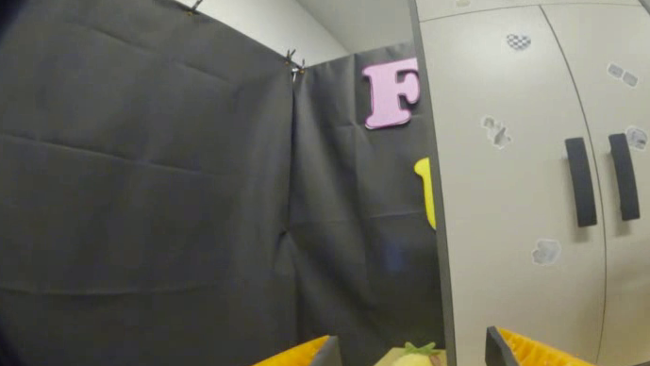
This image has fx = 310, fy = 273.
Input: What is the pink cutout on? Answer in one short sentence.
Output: The pink cutout is on the black sheet.
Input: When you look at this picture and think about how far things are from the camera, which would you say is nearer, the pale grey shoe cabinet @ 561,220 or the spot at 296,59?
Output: The pale grey shoe cabinet @ 561,220.
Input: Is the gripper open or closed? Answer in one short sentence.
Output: The gripper is open.
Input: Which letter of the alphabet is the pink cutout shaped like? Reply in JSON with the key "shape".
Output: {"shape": "letter F"}
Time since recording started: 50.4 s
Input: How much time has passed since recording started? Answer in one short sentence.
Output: 50.4 s have passed since recording started.
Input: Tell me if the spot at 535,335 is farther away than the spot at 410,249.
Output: No.
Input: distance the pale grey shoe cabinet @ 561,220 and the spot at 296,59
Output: Approx. 59.6 inches.
